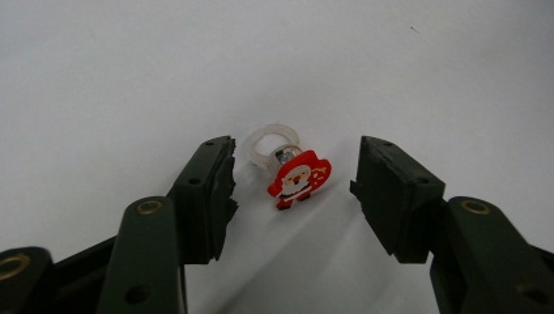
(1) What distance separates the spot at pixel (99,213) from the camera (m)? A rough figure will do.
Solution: About 0.10 m
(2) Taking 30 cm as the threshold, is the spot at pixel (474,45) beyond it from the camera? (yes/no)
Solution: No
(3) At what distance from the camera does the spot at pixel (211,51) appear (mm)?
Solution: About 136 mm
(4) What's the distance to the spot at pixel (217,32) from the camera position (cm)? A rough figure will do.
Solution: About 14 cm
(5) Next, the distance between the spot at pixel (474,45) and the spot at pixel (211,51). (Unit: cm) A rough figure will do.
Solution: About 14 cm
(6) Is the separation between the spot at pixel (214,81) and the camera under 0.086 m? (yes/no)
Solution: No
